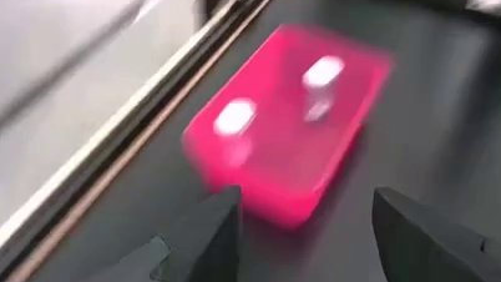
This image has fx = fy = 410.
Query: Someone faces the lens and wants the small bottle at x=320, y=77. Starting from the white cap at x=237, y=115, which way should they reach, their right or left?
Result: left
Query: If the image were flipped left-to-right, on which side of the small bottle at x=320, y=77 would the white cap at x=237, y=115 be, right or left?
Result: right
